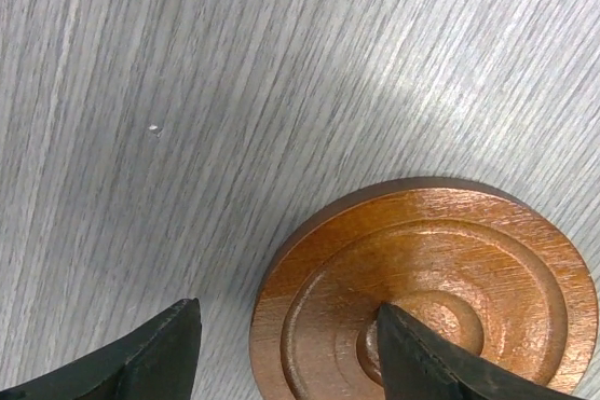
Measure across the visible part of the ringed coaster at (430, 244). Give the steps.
Physical size ≈ 10.6 cm
Edges: (256, 383), (571, 244)
Size in the image = sqrt((571 - 256)^2 + (383 - 244)^2) = 344 px
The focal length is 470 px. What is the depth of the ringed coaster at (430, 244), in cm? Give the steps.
Distance = focal length * physical size / size in the image = 470 * 10.6 / 344 = 14.5 cm
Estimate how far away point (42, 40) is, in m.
0.123
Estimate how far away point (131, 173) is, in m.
0.138
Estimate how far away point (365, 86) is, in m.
0.126
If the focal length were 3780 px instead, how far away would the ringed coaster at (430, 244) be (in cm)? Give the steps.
Distance = focal length * physical size / size in the image = 3780 * 10.6 / 344 = 116.5 cm
